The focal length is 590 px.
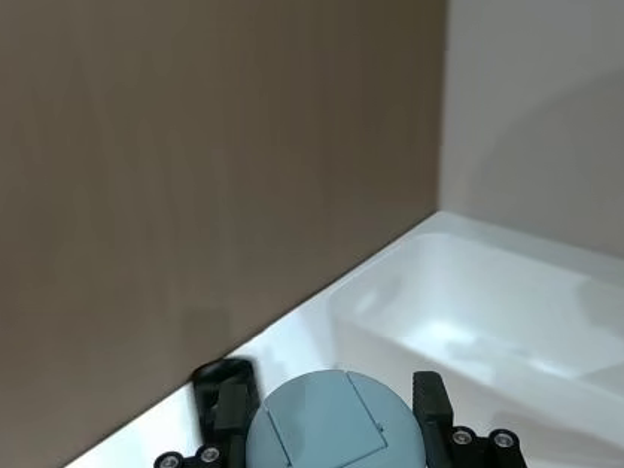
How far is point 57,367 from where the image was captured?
505 mm

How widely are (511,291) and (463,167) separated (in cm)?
34.3

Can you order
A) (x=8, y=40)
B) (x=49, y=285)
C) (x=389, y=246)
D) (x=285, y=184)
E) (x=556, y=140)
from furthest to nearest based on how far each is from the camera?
(x=389, y=246) → (x=556, y=140) → (x=285, y=184) → (x=49, y=285) → (x=8, y=40)

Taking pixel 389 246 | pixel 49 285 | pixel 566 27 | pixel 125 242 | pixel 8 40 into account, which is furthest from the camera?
pixel 389 246

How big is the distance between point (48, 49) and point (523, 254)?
681mm

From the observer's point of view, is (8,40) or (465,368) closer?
(8,40)

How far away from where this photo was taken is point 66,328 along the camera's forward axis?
50.0 cm

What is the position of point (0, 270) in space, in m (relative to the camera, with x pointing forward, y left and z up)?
(0.440, 0.235, -0.027)

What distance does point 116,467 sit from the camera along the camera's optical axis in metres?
0.534

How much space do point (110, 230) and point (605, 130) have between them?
632mm

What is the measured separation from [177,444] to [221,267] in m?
0.179

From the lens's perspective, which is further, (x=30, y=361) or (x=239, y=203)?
(x=239, y=203)

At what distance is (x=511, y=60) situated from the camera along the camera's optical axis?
807 mm

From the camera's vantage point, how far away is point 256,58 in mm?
583

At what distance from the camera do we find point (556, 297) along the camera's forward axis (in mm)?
599

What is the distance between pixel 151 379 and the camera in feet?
1.945

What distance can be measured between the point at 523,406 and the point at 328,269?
15.38 inches

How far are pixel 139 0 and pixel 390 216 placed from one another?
0.514 metres

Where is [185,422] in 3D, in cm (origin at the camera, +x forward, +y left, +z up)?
(57.6, 12.3, -18.2)

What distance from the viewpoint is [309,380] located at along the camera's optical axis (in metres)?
0.176

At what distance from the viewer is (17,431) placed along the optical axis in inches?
19.34

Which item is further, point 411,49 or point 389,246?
point 389,246

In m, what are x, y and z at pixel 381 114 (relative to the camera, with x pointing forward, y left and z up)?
(0.784, -0.094, 0.161)
